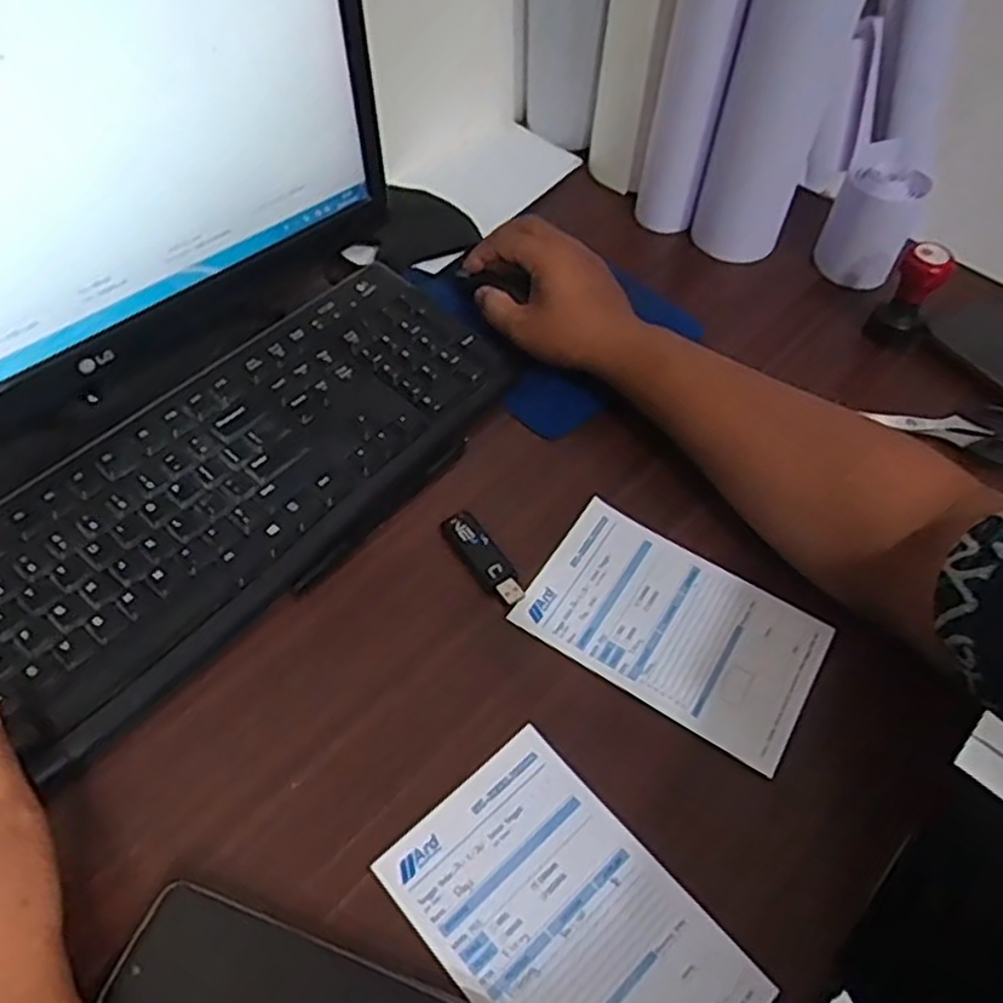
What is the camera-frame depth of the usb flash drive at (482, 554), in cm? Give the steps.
Opposite edges: (451, 516), (517, 603)
Actual span across the line of sight ≈ 6.6 cm
Span in pixels = √((517 − 451)² + (603 − 516)²) = 109 px
Focal length ≈ 800 px
Distance from the camera = focal length × actual span ÷ span in pixels = 800 × 6.6 ÷ 109 = 48.4 cm
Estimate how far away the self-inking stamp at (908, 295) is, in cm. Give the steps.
Opposite edges: (938, 243), (883, 345)
Actual span across the line of sight ≈ 8.6 cm
Span in pixels = √((938 − 883)² + (345 − 243)²) = 116 px
Distance from the camera = focal length × actual span ÷ span in pixels = 800 × 8.6 ÷ 116 = 59.3 cm
